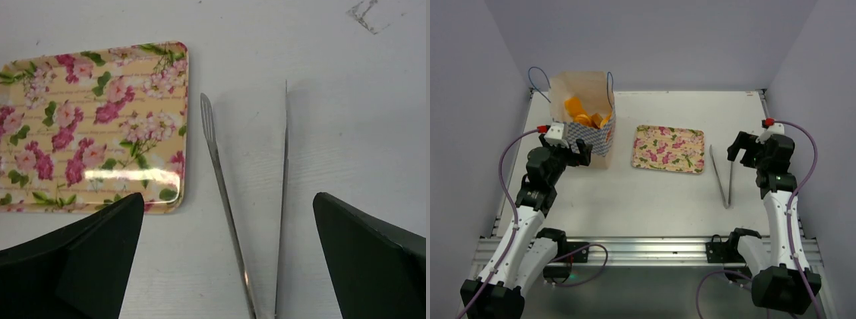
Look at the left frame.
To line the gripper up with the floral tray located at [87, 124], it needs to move 19 centimeters left.
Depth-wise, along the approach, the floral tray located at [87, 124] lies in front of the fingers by 19 centimeters.
